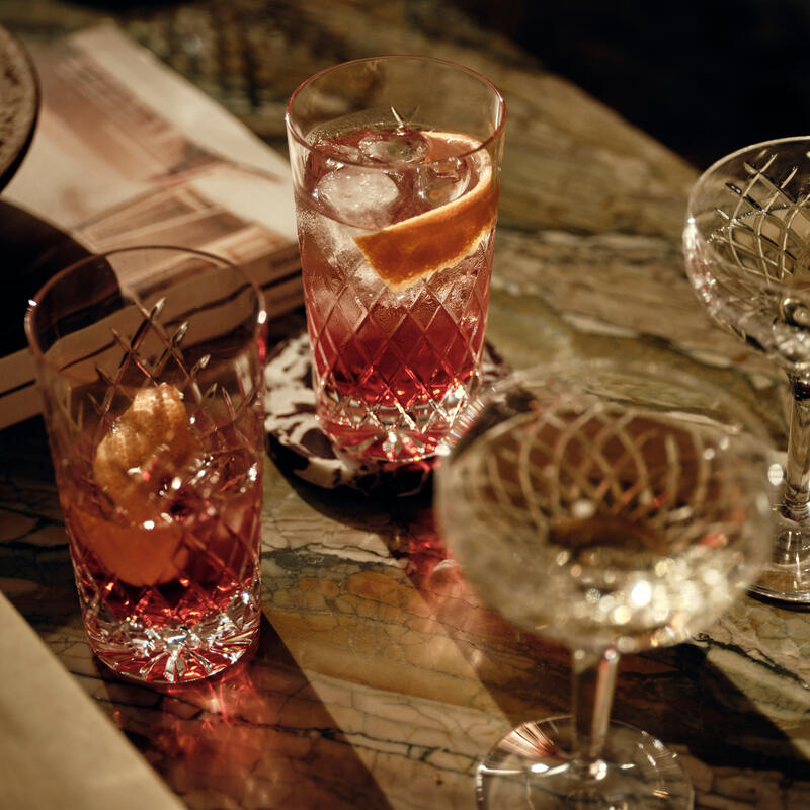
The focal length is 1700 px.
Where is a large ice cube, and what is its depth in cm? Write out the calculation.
Location: (358, 195)
Opposite edges: (318, 184), (394, 206)
Size in the image = sqrt((394 - 318)**2 + (206 - 184)**2) = 79 px
Real size ~ 2.8 cm
Distance from the camera = focal length * real size / size in the image = 1700 * 2.8 / 79 = 60.3 cm
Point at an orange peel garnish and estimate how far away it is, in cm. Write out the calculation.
Location: (140, 484)
Opposite edges: (130, 583), (156, 387)
Size in the image = sqrt((156 - 130)**2 + (583 - 387)**2) = 198 px
Real size ~ 6.6 cm
Distance from the camera = focal length * real size / size in the image = 1700 * 6.6 / 198 = 56.7 cm
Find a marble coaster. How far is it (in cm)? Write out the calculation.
Location: (313, 442)
Opposite edges: (264, 408), (430, 463)
Size in the image = sqrt((430 - 264)**2 + (463 - 408)**2) = 175 px
Real size ~ 6.9 cm
Distance from the camera = focal length * real size / size in the image = 1700 * 6.9 / 175 = 67.0 cm
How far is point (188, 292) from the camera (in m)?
0.576
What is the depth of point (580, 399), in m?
0.558
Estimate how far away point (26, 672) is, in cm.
53.2
